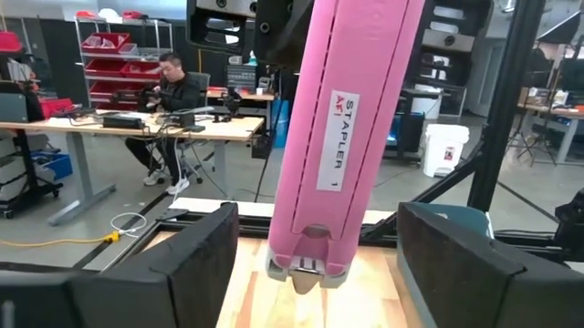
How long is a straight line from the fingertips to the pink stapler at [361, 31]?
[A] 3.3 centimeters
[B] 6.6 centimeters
B
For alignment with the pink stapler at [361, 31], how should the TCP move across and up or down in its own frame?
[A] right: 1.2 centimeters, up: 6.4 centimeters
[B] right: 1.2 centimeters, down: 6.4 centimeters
A
